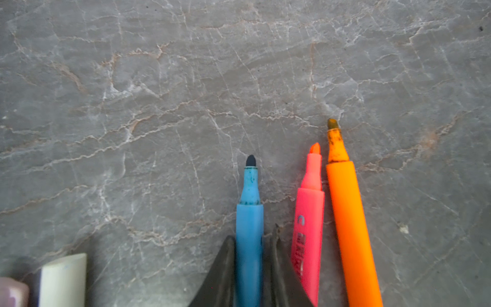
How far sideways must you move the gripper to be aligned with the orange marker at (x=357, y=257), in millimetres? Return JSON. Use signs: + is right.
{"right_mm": 53}
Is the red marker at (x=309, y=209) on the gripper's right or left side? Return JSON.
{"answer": "right"}
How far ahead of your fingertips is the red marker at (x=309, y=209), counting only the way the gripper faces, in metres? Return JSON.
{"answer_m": 0.006}
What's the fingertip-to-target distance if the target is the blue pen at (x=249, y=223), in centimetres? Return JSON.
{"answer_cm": 1.6}
